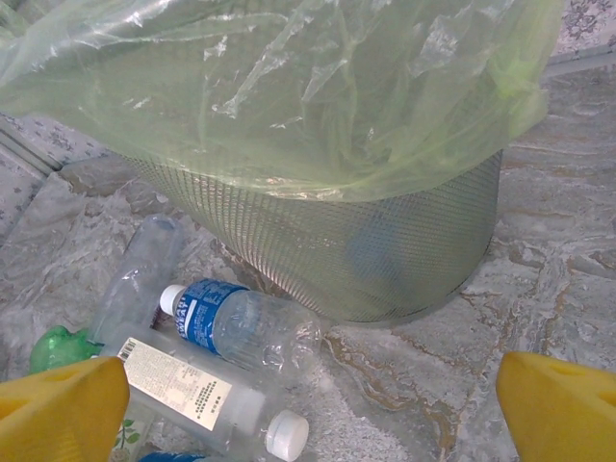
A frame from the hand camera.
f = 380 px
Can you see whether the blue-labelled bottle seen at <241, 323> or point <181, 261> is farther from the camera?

point <181, 261>

